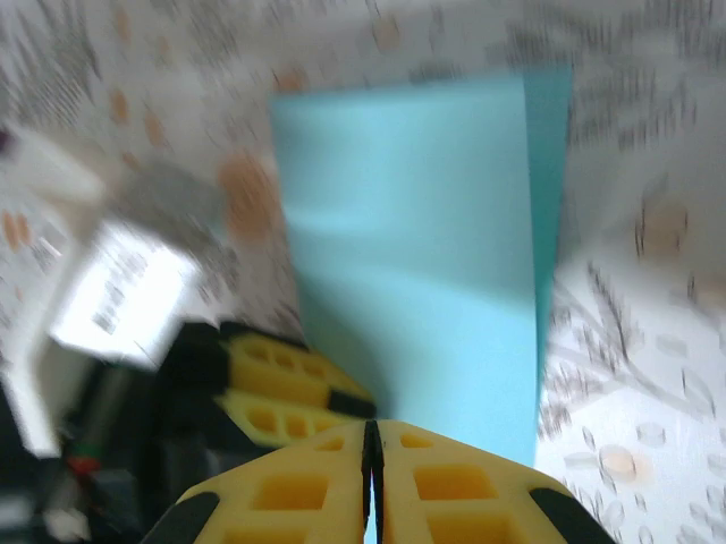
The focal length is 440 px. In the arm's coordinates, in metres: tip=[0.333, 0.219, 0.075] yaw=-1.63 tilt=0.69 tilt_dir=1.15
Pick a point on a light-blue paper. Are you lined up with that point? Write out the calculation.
Light-blue paper: at (420, 189)
Going straight down, the gripper lands at: (490, 349)
Error right in the image ≈ -0.023 m
Error up in the image ≈ 0.051 m
Image right, in the arm's axes = (cos(yaw), sin(yaw)) = (cos(-1.63), sin(-1.63)) = (-0.059, -0.998)
Image up, in the arm's axes = (-sin(yaw), cos(yaw)) = (0.998, -0.059)
Move = error right × image right + error up × image up = -0.023 × (-0.059, -0.998) + 0.051 × (0.998, -0.059) = (0.052, 0.020) m
New position = tip + move = (0.333, 0.219) + (0.052, 0.020) = (0.385, 0.239) m
Distance to move = √(0.052² + 0.020²) = 0.056 m
Lined up (within 0.02 m)? 0.056 ≥ 0.02, so no
